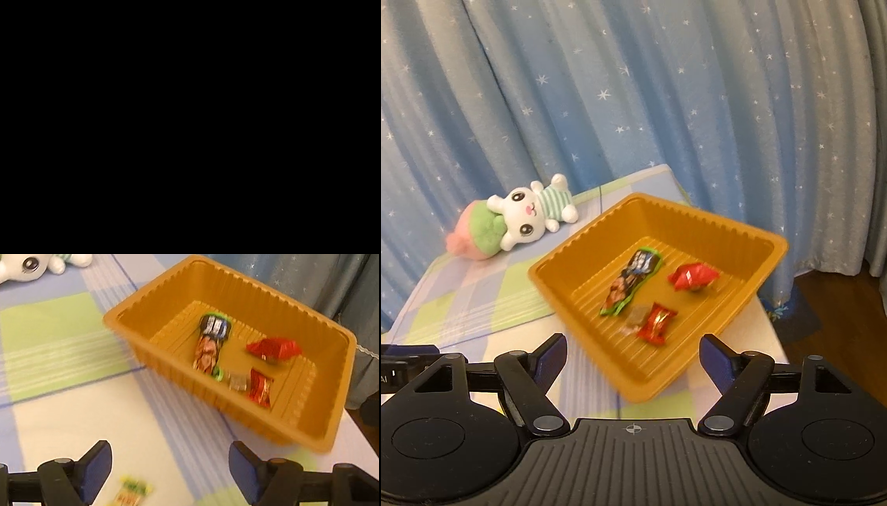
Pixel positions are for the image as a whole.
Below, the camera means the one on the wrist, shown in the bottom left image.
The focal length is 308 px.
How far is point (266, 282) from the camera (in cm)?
119.9
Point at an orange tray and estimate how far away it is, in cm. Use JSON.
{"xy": [314, 425], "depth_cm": 30.4}
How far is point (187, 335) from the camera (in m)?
0.414
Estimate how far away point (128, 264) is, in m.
0.528
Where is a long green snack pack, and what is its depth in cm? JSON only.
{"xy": [209, 347], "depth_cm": 36.9}
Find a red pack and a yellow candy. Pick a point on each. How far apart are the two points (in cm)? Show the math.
Red pack: at (273, 349), depth ≈ 37.9 cm
Yellow candy: at (129, 496), depth ≈ 25.8 cm
Gap across the image ≈ 22.1 cm
Depth gap = 37.9 − 25.8 = 12.1 cm
Distance = √(gap across the image² + depth gap²) = √(22.1² + 12.1²) = 25.2 cm
